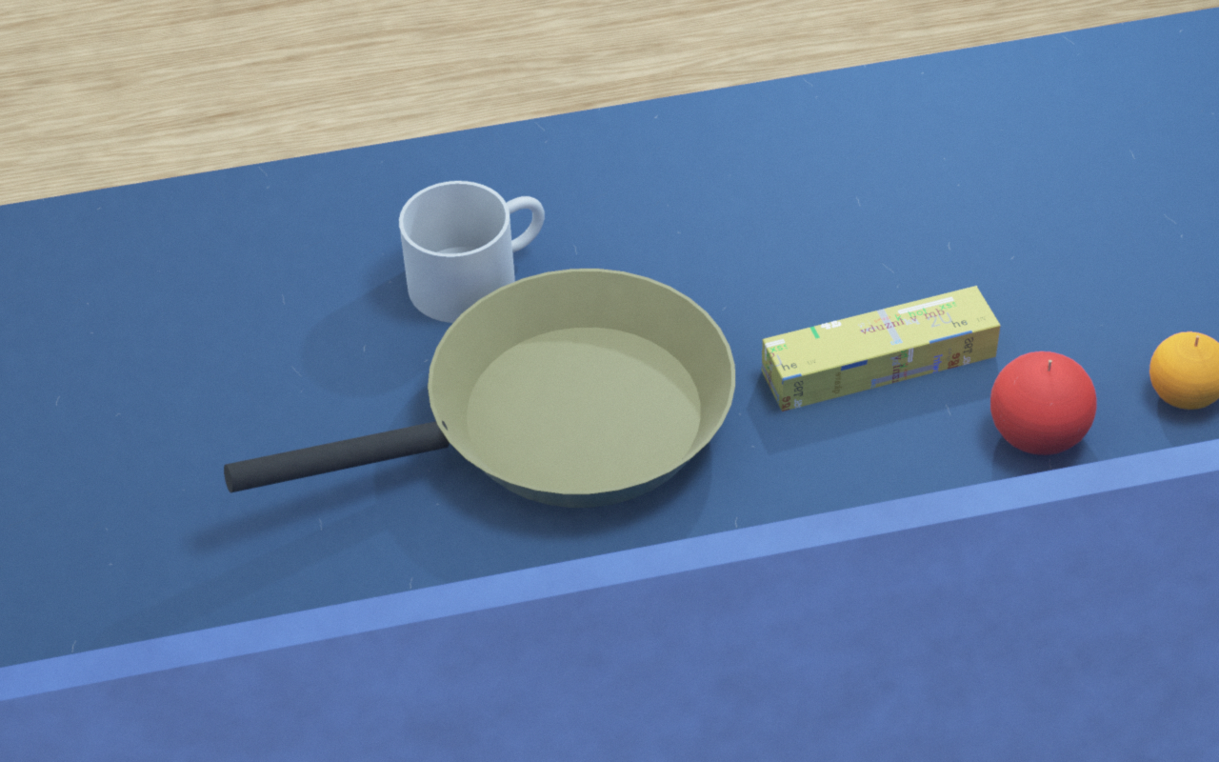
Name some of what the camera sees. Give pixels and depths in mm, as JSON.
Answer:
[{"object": "box", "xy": [879, 348], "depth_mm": 1782}, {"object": "mug", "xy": [460, 230], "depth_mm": 1910}]

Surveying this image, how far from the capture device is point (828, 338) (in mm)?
1791

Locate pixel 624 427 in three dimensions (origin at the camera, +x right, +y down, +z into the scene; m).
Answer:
(0.012, 0.036, 1.778)

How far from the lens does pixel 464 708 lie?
3.892ft

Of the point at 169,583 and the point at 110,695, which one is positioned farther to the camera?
the point at 169,583

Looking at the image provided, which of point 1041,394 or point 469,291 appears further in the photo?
point 469,291

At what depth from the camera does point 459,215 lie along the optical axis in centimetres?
189.7

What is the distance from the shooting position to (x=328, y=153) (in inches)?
79.36

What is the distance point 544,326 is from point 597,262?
0.094 metres

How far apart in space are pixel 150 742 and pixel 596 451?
26.16 inches

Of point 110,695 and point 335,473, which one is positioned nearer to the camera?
point 110,695

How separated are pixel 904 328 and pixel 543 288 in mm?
294

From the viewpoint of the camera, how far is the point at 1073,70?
2064 millimetres

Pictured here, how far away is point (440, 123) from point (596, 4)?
33.1 centimetres

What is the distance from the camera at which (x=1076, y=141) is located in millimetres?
1998

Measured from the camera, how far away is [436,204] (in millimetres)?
1882

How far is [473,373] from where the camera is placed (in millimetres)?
1814

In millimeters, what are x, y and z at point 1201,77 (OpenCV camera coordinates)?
(538, -276, 2052)
